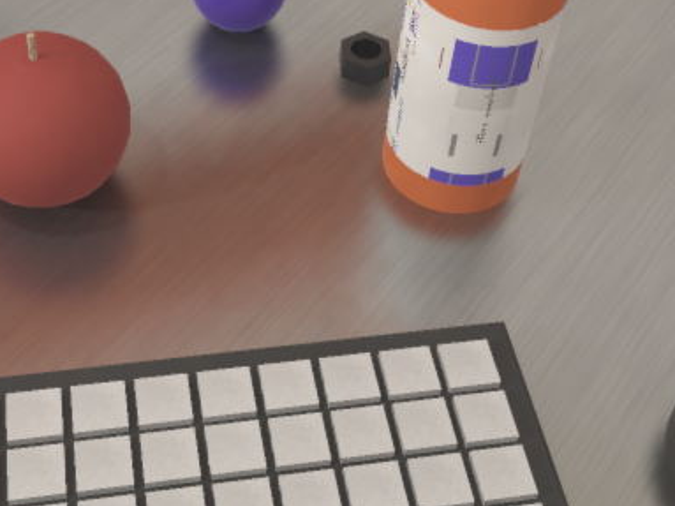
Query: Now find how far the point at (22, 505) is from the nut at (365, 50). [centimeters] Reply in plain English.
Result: The distance from the nut at (365, 50) to the point at (22, 505) is 23.5 centimetres.
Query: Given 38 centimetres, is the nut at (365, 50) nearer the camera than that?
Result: No
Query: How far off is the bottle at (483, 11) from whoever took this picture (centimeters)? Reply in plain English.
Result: Along the camera's viewing axis, the bottle at (483, 11) is 38.4 centimetres out.
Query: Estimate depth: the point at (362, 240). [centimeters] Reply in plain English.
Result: From the lens, the point at (362, 240) is about 44.5 centimetres away.
